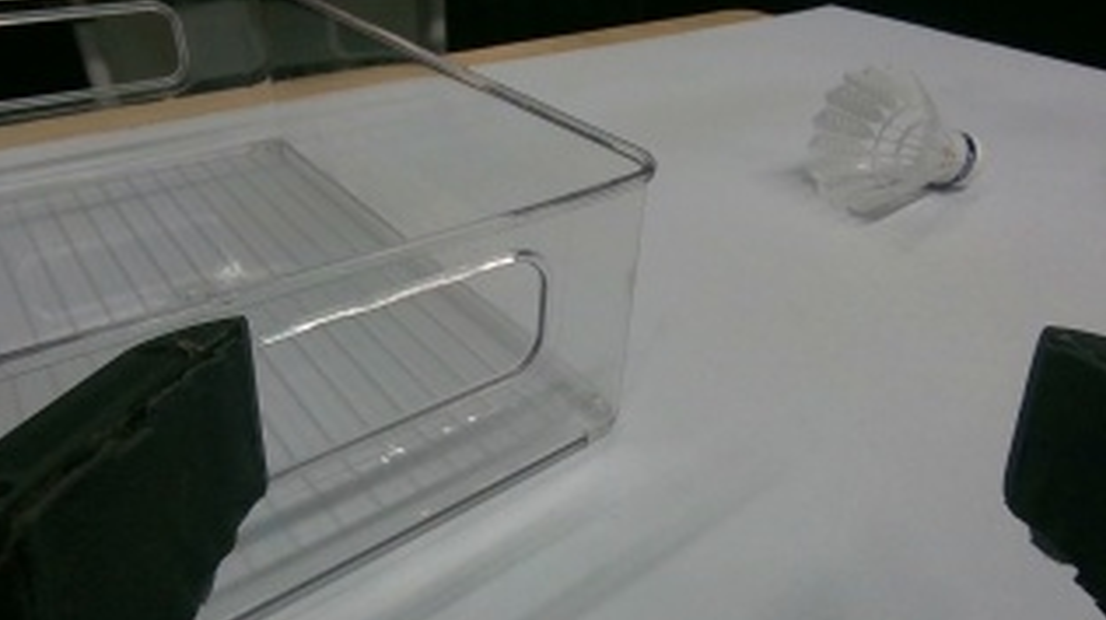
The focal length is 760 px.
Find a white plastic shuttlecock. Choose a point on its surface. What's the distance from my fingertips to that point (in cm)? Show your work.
Where the fingertips would meet: pixel (628, 373), depth: about 11.4 cm
White plastic shuttlecock: pixel (887, 152), depth: about 34.3 cm
Forward = object depth - fingertip depth = 34.3 - 11.4 = 22.9 cm
Right of the fingertips: about 13.7 cm
Down from the fingertips: about -8.5 cm
Distance = sqrt(forward^2 + right^2 + down^2) = sqrt(22.9^2 + 13.7^2 + (-8.5)^2) = 28.0 cm
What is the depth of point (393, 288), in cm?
14.1
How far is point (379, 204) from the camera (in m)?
0.30
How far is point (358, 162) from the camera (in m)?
0.30
